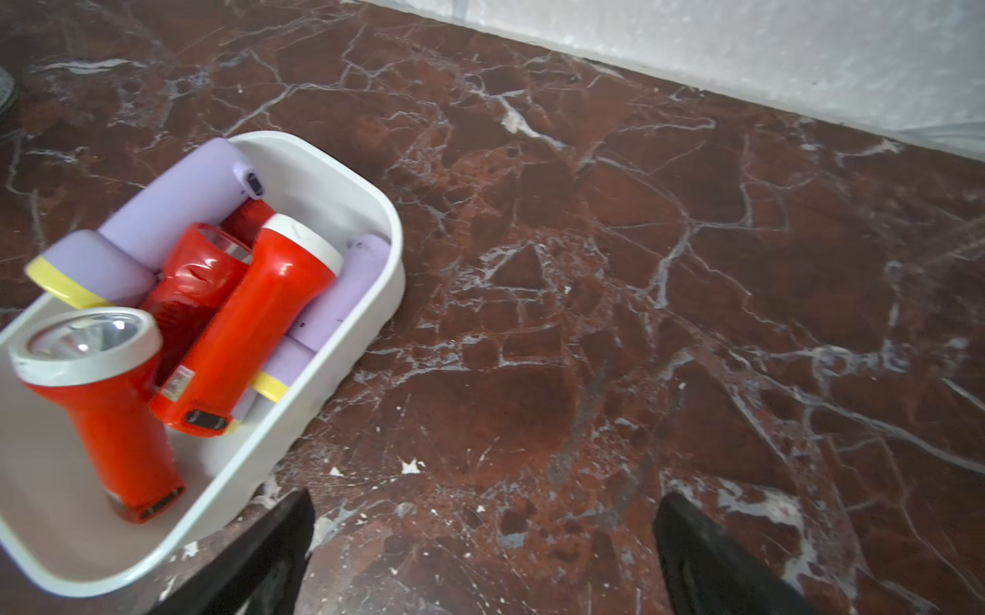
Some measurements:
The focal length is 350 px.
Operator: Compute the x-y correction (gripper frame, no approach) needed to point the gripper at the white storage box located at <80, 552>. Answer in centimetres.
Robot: Left by 20.3 centimetres; down by 9.3 centimetres
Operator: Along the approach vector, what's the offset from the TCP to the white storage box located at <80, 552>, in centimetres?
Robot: About 4.1 centimetres
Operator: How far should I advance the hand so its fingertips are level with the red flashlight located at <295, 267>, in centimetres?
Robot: About 12.5 centimetres
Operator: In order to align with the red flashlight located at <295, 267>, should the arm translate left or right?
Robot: Left
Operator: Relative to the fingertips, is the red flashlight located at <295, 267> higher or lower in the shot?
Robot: Higher
